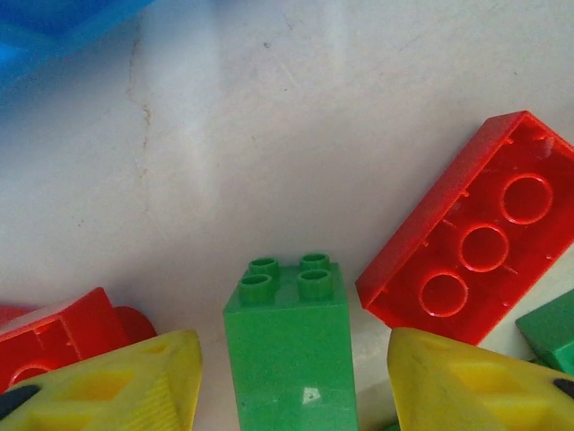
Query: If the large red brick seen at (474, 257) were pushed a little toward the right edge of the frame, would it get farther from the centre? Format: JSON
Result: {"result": "yes"}
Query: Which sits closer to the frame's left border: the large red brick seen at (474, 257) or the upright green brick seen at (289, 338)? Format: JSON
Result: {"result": "the upright green brick"}
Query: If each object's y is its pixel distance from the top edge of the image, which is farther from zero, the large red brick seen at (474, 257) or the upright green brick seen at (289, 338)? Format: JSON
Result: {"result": "the upright green brick"}
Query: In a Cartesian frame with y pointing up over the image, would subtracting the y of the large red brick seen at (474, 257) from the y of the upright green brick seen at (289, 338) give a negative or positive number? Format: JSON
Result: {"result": "negative"}
